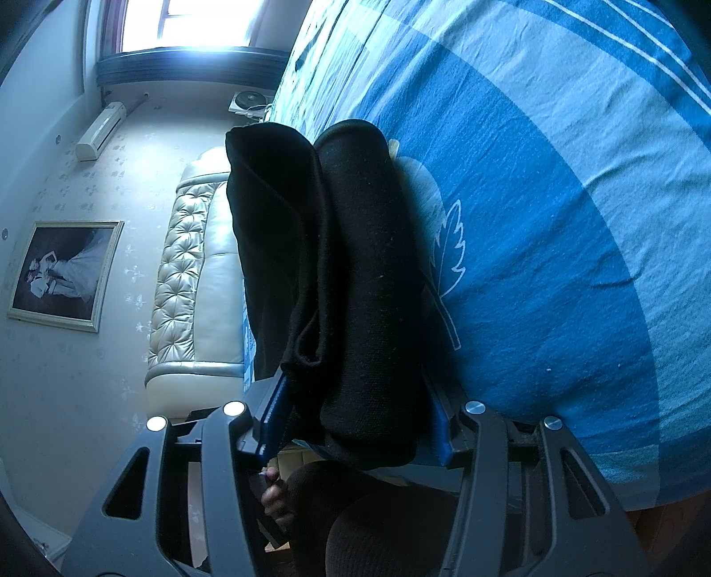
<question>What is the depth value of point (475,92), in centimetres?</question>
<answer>I'd say 8.8 centimetres.</answer>
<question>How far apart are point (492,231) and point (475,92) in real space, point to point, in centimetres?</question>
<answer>They're about 6.5 centimetres apart.</answer>
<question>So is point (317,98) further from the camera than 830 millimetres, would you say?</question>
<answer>no</answer>
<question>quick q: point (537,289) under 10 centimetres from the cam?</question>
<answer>yes</answer>
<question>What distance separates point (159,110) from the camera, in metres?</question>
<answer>Around 2.138 metres.</answer>
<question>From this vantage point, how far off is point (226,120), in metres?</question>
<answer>Its depth is about 2.361 metres.</answer>
